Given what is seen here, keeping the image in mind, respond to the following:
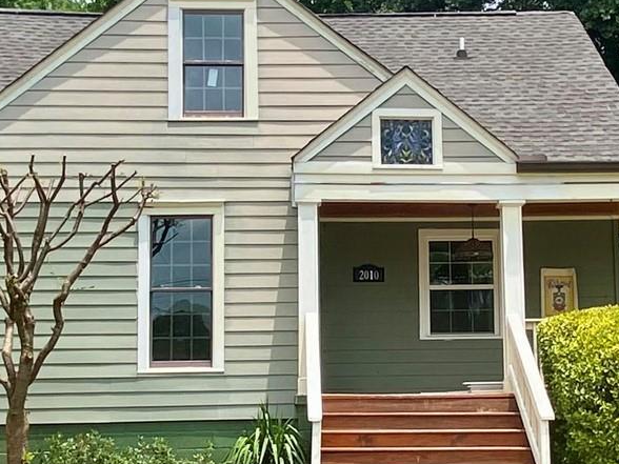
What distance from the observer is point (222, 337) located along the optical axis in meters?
10.4

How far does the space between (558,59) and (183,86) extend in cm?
551

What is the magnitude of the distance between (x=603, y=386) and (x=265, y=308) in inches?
138

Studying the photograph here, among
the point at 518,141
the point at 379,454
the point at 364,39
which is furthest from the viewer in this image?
the point at 364,39

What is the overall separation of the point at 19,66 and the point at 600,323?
7.83m

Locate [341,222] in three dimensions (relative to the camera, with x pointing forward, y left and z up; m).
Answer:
(12.27, -0.40, 0.12)

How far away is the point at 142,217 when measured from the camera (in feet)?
34.4

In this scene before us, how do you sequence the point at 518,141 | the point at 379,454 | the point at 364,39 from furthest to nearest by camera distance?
the point at 364,39
the point at 518,141
the point at 379,454

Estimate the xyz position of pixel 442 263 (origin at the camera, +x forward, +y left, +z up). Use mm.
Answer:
(12419, -1661, -394)

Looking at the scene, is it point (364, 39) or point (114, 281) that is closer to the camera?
point (114, 281)

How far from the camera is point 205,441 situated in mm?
10236

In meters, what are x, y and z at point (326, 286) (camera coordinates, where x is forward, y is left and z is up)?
(12.21, -0.21, -0.68)

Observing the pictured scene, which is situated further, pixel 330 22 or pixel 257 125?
pixel 330 22

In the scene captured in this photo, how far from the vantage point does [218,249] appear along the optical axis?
1052 centimetres

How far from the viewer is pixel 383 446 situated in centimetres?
951

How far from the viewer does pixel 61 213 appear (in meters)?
10.5

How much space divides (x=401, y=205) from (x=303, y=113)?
1658 millimetres

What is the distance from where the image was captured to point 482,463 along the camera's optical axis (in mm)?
9378

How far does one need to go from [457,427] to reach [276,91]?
408cm

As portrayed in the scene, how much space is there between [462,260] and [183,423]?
4203 millimetres

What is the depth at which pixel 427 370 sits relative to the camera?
12.2 metres

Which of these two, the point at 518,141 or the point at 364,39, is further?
the point at 364,39

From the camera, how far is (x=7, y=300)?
9148 mm
